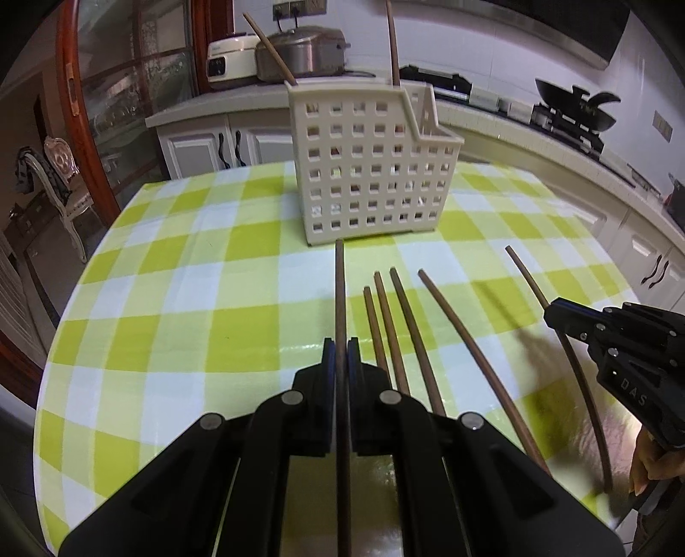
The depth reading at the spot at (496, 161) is 0.458 meters.
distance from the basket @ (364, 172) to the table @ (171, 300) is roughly 0.205 meters
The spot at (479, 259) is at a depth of 0.247 meters.
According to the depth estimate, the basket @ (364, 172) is 0.202 meters from the camera.
